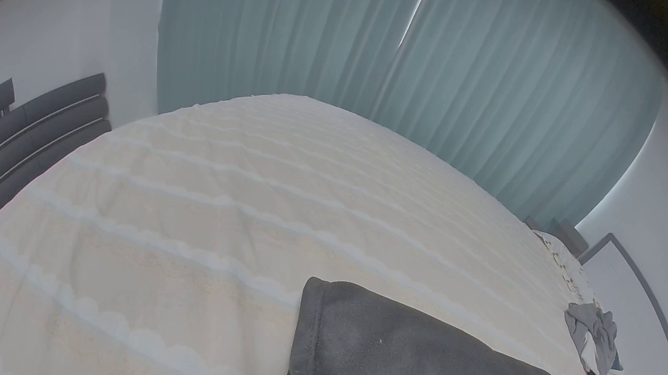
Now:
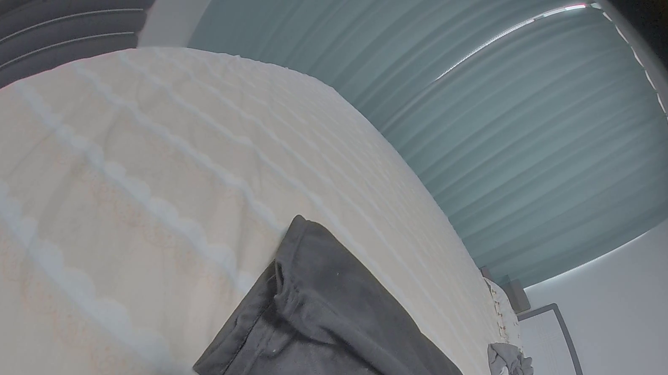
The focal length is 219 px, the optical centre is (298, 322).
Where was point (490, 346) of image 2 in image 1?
[567, 313]
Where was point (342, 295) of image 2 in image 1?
[393, 371]
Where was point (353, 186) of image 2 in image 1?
[367, 197]
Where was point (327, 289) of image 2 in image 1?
[371, 373]
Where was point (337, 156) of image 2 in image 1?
[337, 168]
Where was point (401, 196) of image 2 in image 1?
[421, 180]
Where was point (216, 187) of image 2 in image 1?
[202, 282]
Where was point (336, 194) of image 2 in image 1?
[350, 217]
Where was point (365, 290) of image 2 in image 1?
[421, 344]
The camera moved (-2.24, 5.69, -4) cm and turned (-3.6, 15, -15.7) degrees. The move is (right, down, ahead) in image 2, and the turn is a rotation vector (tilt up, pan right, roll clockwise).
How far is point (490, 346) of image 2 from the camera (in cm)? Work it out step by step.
In image 1: (567, 313)
Lens distortion: too large to triangulate
Depth ≈ 60.2 cm
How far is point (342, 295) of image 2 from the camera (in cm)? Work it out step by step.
In image 1: (393, 371)
Lens distortion: small
With the camera's turn undone = (393, 371) rotated by (3.6, -15, 15.7) degrees = (317, 369)
Parallax in y = 369 − 295 = 74 px
Pixels from centre = 369 − 322 = 47 px
Depth = (focal length × move down − pixels from centre × move ahead) ÷ parallax = (219 × 5.69 − 47 × (-4)) ÷ 74 = (1246.11 − (-188)) ÷ 74 = 1434.11 ÷ 74 = 19.4 cm
